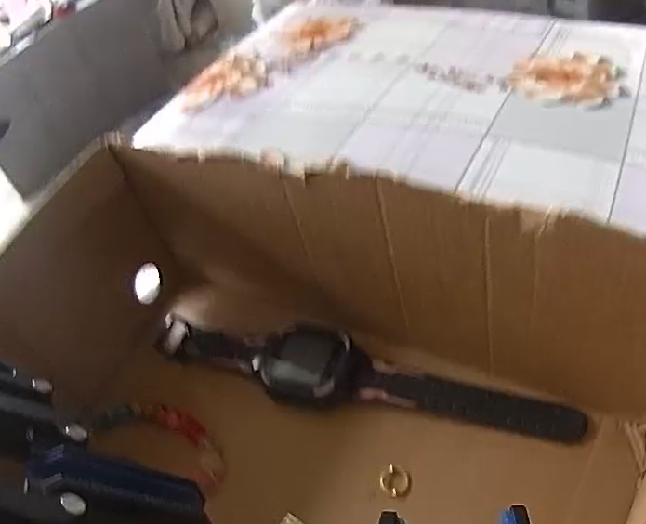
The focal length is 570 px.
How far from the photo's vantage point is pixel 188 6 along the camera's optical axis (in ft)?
5.819

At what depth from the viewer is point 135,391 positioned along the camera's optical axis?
1.017 feet

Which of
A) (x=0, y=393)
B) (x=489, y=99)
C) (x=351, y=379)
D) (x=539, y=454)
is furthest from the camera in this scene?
(x=489, y=99)

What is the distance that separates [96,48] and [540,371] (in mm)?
1582

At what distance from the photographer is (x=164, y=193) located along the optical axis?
0.966 feet

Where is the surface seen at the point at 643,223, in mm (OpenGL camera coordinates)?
(184, 30, -298)

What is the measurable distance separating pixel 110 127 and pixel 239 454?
1.549 m

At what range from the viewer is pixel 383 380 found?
0.864 feet

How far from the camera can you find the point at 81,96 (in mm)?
1497

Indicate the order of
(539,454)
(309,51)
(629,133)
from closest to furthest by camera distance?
(539,454) → (629,133) → (309,51)

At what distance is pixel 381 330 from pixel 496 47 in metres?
0.343

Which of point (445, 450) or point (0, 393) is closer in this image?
point (0, 393)

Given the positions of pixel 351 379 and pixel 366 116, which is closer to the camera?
pixel 351 379

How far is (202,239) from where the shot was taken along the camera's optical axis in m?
0.310

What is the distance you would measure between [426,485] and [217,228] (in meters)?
0.163

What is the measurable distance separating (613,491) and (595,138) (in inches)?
10.12

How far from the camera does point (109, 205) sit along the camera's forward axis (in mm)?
300

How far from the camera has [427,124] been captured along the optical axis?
0.416 meters

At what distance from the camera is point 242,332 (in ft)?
1.029

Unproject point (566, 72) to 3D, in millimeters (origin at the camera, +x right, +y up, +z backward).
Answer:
(194, 170, -438)

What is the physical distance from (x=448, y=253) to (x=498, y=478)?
99 millimetres

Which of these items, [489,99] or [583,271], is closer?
[583,271]

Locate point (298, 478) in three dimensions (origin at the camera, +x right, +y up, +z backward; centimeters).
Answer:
(-1.3, -9.7, -24.8)
